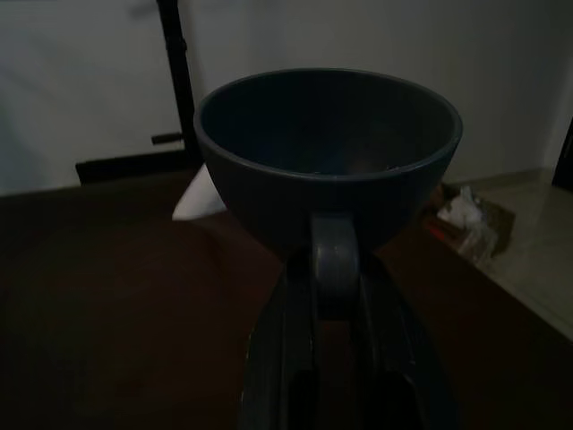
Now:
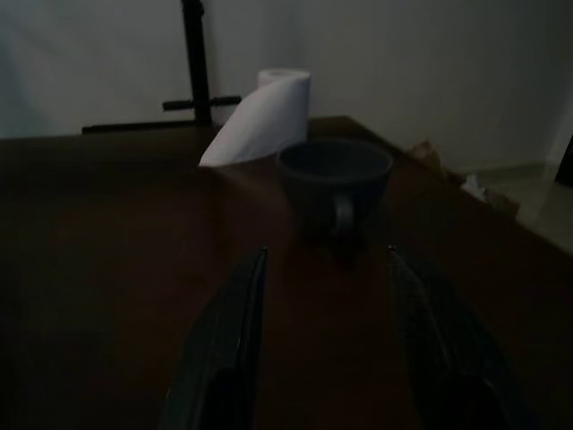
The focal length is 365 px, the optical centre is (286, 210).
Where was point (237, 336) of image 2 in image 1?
on the gripper
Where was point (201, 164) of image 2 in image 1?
[171, 221]
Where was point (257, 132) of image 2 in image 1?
hidden
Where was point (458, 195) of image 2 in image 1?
[417, 245]
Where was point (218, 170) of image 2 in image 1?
[186, 228]
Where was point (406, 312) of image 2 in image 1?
on the gripper
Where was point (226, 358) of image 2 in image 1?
on the gripper
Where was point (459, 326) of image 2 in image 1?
on the gripper
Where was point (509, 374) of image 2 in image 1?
on the gripper
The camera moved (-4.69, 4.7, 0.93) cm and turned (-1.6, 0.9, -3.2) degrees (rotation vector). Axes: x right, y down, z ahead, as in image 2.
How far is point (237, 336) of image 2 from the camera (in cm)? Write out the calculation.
Same point in image 1: it moves with the camera, so can't triangulate
Depth ≈ 6.9 cm
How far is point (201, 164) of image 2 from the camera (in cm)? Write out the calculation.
Same point in image 1: (171, 221)
Lens distortion: small
Without the rotation = (171, 221) rotated by (1.6, -0.9, 3.2) degrees = (165, 204)
Disparity in y = 204 - 164 = 40 px
Pixels from centre = 204 - 210 = -6 px
Depth = (focal length × move down - pixels from centre × move ahead) / disparity = (365 × 4.7 - (-6) × 0.93) / 40 = (1715.5 - (-5.58)) / 40 = 1721.08 / 40 = 43.0 cm
